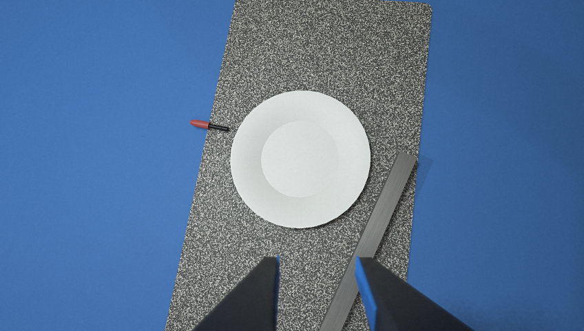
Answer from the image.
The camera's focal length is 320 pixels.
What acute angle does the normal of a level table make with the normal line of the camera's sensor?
13 degrees
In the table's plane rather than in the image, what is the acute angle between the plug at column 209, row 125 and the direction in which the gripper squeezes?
13 degrees
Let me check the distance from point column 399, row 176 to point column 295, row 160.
0.140 meters
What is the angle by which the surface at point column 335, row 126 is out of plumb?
70 degrees
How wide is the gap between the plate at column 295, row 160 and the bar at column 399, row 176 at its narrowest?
0.023 meters
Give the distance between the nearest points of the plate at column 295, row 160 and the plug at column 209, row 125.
0.020 meters
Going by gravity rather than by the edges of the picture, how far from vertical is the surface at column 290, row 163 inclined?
90 degrees
